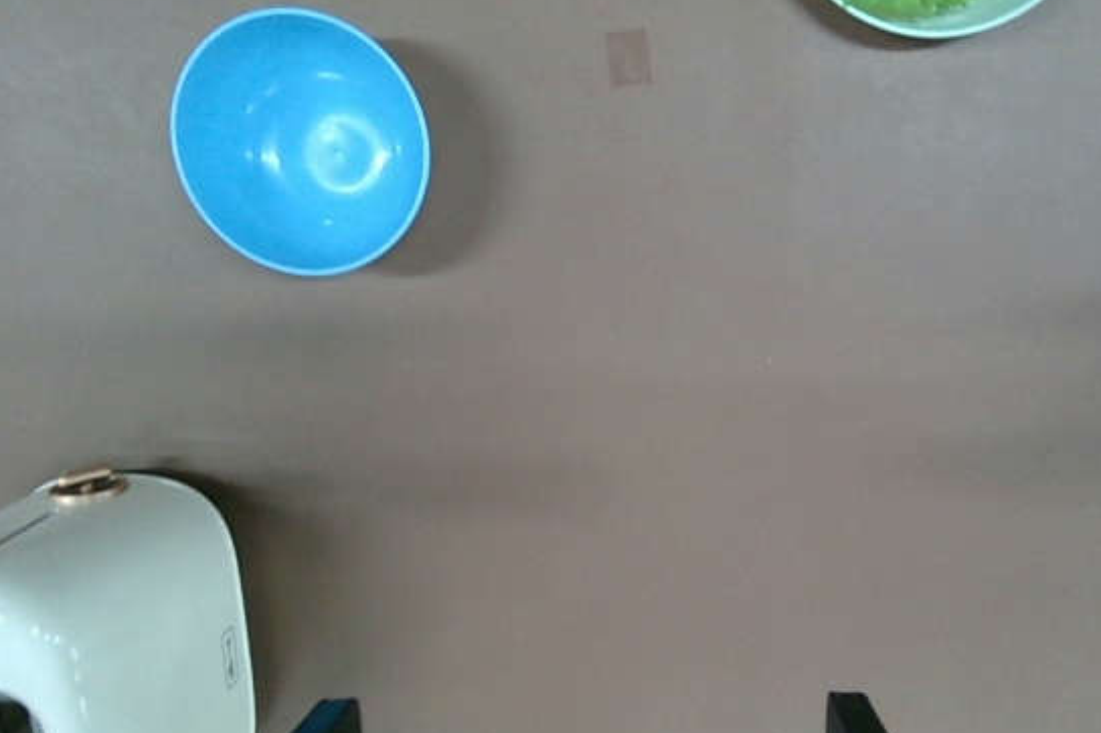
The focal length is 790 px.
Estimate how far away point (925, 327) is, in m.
0.502
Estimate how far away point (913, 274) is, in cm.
49.3
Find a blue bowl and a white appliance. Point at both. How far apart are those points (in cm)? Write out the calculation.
Blue bowl: at (298, 122), depth ≈ 45.0 cm
White appliance: at (122, 646), depth ≈ 41.2 cm
Gap in the image plane ≈ 30.2 cm
Depth gap = 45.0 − 41.2 = 3.8 cm
Total distance = √(gap in the image plane² + depth gap²) = √(30.2² + 3.8²) = 30.4 cm
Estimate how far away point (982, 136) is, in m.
0.472
